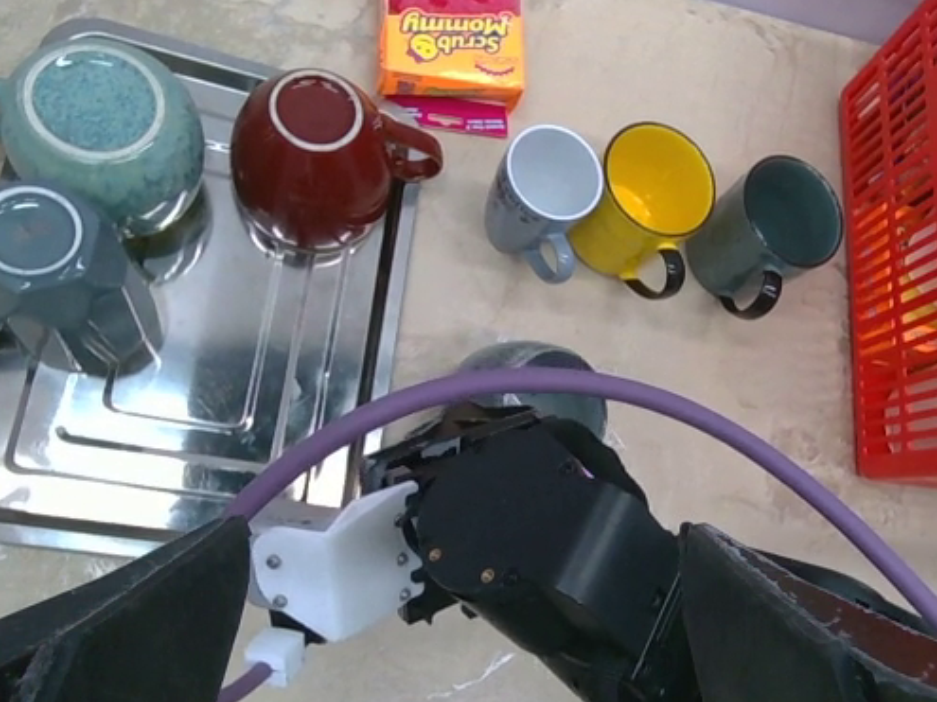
If the robot picked up the metal tray seen at (33, 455), would it need to carry it left or right to reach the red mug seen at (320, 154)? -> right
Versus the dark mug seen at (786, 192), is the metal tray seen at (33, 455) further right or further left in the image? -> left
Which vertical direction in the image is the metal tray seen at (33, 455) from the red mug seen at (320, 154)? Answer up or down. -> down
State which way the yellow mug seen at (661, 190) must move sideways for it to be horizontally centred in the photo. -> left
To get the dark mug seen at (786, 192) onto the metal tray seen at (33, 455), is the required image direction down or up? -> down
On screen, must the metal tray seen at (33, 455) move down or up to reach the yellow mug seen at (661, 190)? -> up
Is the red mug seen at (320, 154) wider than a width of 9 inches? Return a boolean. -> false
Estimate the width of the dark mug seen at (786, 192): is it above 4.2 inches? Return a boolean. -> false
